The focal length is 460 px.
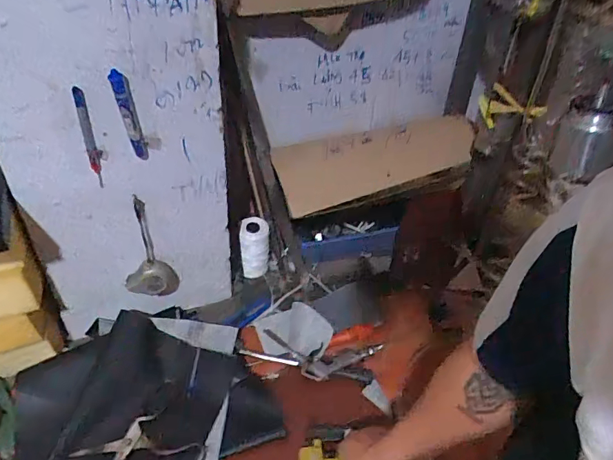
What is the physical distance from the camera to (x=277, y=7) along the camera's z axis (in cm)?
88.0

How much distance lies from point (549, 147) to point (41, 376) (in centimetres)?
96.3

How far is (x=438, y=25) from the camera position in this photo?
0.957 metres

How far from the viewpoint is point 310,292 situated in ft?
3.288

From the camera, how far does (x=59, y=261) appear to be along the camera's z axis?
0.767 meters

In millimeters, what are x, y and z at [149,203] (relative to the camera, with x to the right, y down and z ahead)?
(-261, -45, 769)

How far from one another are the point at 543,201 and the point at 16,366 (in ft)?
3.177

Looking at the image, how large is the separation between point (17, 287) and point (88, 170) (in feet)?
0.679

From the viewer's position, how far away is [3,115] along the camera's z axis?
60.1 cm

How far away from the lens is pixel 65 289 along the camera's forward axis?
2.633ft

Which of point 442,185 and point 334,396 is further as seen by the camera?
point 442,185

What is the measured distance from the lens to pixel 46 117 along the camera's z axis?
2.048 ft

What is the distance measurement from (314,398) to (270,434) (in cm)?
10.1

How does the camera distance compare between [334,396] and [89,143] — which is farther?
[334,396]

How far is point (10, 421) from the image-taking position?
0.721m

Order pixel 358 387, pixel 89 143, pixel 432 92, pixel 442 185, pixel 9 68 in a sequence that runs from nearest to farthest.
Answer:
pixel 9 68
pixel 89 143
pixel 358 387
pixel 442 185
pixel 432 92

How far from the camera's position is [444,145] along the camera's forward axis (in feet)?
3.503

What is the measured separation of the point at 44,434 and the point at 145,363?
174 millimetres

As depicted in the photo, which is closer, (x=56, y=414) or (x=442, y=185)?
(x=56, y=414)

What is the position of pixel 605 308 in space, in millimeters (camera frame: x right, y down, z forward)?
(160, 42, 247)

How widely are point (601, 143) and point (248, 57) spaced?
616 millimetres

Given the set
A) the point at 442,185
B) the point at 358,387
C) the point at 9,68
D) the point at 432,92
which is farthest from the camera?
the point at 432,92

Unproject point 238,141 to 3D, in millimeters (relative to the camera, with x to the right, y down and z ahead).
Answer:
(-141, -183, 958)
